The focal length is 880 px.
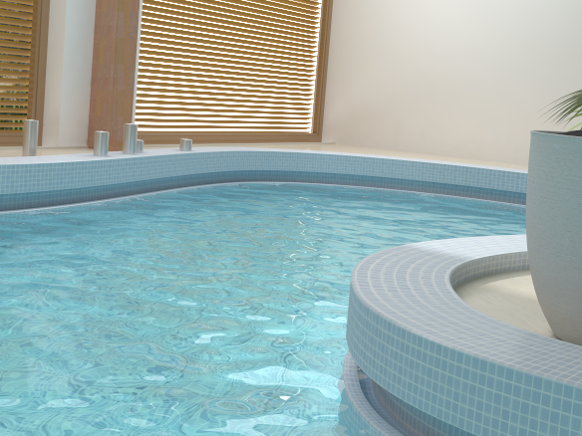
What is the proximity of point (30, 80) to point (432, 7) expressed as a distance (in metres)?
5.86

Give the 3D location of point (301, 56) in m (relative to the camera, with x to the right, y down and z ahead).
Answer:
(0.15, -2.33, 12.61)

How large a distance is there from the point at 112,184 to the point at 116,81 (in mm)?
1657

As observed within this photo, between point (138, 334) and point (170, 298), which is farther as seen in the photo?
point (170, 298)

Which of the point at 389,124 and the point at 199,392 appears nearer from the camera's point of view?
the point at 199,392

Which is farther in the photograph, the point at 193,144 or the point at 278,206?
the point at 193,144

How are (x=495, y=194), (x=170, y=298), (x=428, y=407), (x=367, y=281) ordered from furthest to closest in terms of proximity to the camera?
(x=495, y=194) → (x=170, y=298) → (x=367, y=281) → (x=428, y=407)

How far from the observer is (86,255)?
4775mm

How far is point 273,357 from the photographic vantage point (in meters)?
3.25

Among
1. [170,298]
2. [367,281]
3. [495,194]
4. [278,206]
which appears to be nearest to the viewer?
[367,281]

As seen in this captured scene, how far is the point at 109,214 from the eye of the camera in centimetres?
624

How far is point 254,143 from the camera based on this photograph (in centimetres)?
1101

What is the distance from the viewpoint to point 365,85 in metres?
12.4

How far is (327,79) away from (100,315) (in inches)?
375

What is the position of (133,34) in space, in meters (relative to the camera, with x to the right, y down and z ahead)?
(-1.54, -1.79, 8.45)

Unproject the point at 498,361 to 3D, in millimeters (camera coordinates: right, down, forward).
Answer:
(518, 358, 2256)

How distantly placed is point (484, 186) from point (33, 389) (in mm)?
7063

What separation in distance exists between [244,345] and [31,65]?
5.66 m

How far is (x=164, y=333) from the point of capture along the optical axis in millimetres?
3431

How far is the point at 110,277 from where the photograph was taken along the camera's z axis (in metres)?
4.31

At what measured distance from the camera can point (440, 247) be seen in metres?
3.92

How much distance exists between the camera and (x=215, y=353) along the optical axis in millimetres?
3238

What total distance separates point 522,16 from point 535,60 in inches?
23.2
